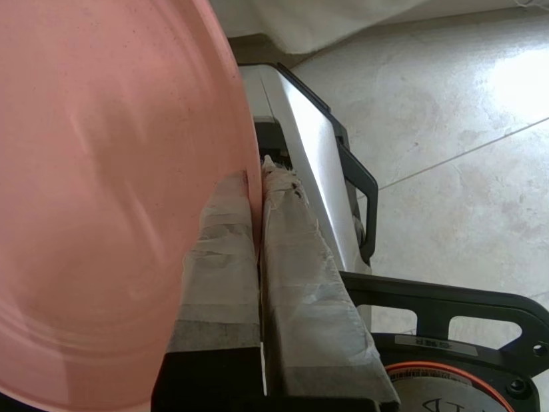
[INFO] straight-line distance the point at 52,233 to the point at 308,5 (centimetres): 45.9
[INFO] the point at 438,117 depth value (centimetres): 91.7
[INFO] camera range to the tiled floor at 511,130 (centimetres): 89.1
